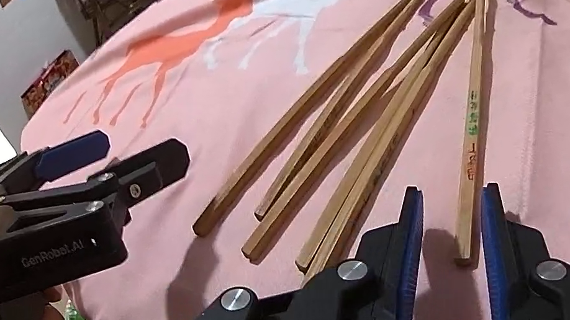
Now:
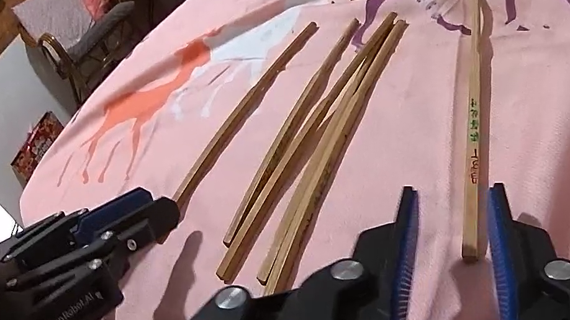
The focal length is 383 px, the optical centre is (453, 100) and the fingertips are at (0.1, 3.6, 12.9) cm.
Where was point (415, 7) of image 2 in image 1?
out of view
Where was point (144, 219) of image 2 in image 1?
[152, 162]
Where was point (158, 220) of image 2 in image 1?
[167, 165]
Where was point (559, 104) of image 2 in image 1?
out of view
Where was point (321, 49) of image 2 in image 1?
[382, 16]
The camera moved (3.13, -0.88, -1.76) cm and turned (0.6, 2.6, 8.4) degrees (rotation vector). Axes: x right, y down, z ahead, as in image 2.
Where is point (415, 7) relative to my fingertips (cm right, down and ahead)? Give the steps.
Same point in image 1: out of view, so can't triangulate
Depth by eye ≈ 28.3 cm
Right of the camera ≈ -2.9 cm
Down from the camera ≈ -7.0 cm
Offset = (right, down, depth) - fingertips = (-2.9, -7.0, 28.3) - (0.1, 3.6, 12.9) = (-3.0, -10.6, 15.4) cm
Between the fingers? no
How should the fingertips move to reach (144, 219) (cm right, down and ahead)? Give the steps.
Same point in image 1: (152, 162)
Lens distortion: too large to triangulate
Depth by eye ≈ 13.9 cm
Right of the camera ≈ -15.5 cm
Down from the camera ≈ 6.0 cm
Offset = (right, down, depth) - fingertips = (-15.5, 6.0, 13.9) - (0.1, 3.6, 12.9) = (-15.6, 2.4, 1.0) cm
Between the fingers? no
